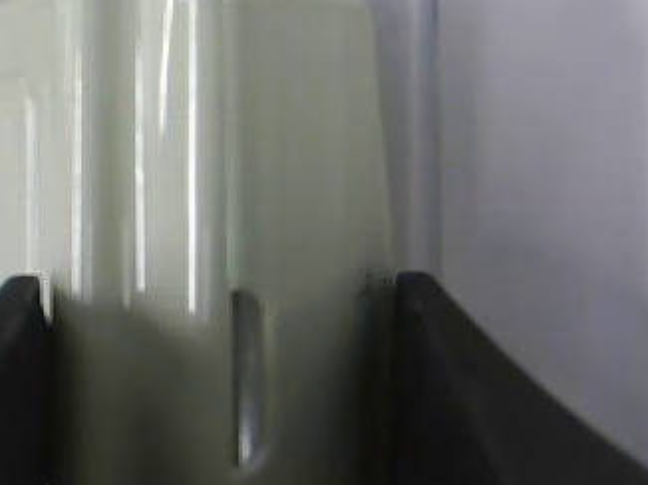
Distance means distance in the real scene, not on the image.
As the crow flies, the spot at 615,436 to the spot at 271,161 is 6 cm.
As the crow flies, the spot at 615,295 to the spot at 98,112 is 7 cm.
As the crow flies, the spot at 0,60 to the spot at 452,106 is 7 cm.
In this image, the depth of the spot at 0,60 is roughly 13 cm.
From the viewpoint, the spot at 615,436 is farther than the spot at 271,161 by approximately 4 cm.
For the spot at 235,271 versus the spot at 452,106, the deeper object is the spot at 452,106.
Of the pair the spot at 615,295 and the spot at 98,112, the one farther out is the spot at 615,295.
